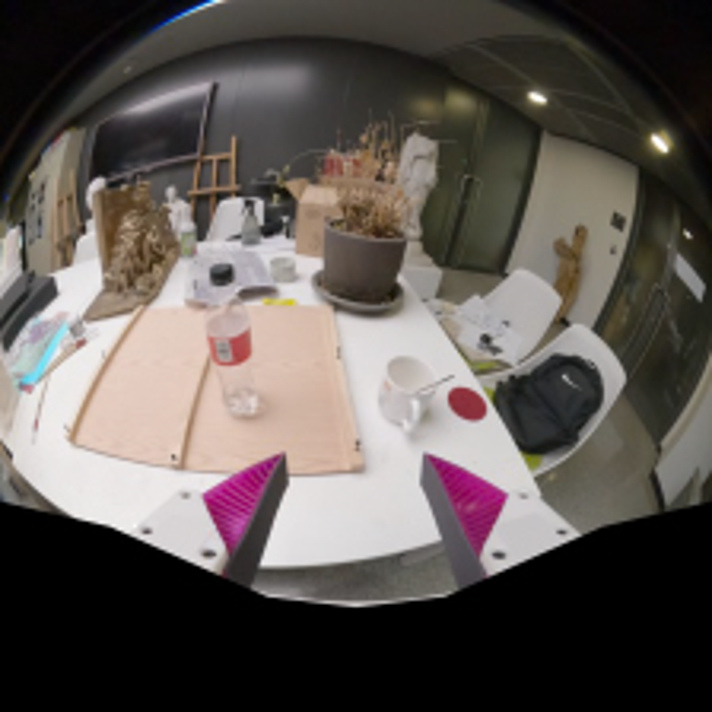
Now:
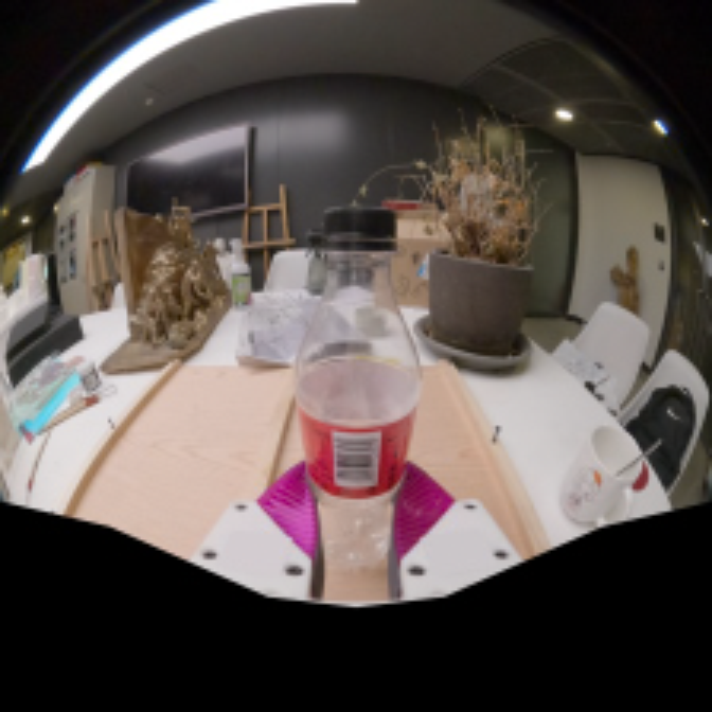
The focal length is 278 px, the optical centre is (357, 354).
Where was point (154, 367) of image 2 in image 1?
[126, 311]
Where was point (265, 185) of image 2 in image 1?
[219, 135]
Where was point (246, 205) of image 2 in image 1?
[199, 154]
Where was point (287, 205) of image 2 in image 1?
[236, 154]
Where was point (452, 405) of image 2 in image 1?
[321, 334]
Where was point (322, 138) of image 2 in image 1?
[280, 93]
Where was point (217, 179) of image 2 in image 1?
[176, 132]
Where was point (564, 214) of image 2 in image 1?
[515, 181]
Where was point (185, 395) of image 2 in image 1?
[151, 329]
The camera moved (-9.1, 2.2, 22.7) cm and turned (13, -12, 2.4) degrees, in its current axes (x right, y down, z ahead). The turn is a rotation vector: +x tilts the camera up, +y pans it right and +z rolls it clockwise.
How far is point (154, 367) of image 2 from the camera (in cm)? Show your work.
In image 1: (126, 311)
Lens distortion: too large to triangulate
Depth: about 48.3 cm
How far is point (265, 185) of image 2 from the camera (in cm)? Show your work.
In image 1: (219, 135)
Lens distortion: too large to triangulate
Depth: about 202.5 cm
